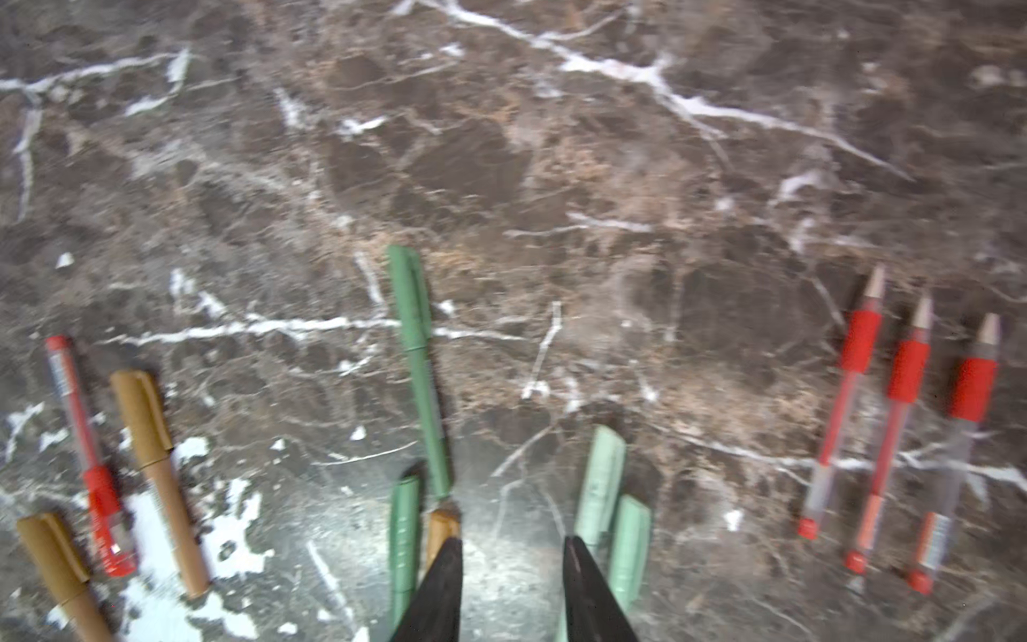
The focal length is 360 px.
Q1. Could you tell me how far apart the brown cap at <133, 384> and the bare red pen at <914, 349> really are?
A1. 440 mm

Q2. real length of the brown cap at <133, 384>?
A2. 55 mm

